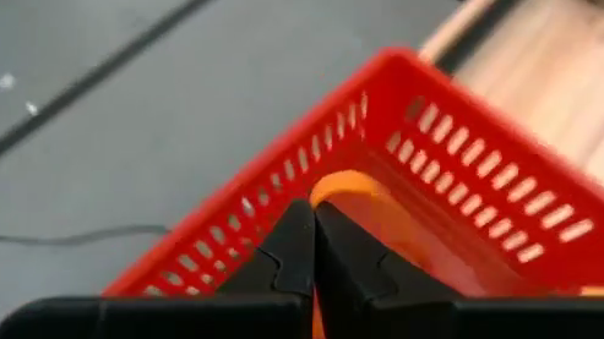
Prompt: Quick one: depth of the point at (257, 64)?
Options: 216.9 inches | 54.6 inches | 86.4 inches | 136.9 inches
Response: 54.6 inches

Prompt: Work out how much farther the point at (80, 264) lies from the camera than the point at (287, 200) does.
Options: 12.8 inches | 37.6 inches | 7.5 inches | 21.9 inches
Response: 37.6 inches

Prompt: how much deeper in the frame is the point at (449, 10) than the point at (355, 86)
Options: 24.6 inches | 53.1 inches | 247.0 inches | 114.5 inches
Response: 53.1 inches

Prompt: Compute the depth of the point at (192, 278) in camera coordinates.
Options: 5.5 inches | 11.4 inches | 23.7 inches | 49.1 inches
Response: 5.5 inches

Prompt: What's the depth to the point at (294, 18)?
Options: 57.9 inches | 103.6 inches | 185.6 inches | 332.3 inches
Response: 57.9 inches

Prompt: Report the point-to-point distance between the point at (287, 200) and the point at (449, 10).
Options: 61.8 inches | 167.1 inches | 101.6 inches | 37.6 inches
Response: 61.8 inches

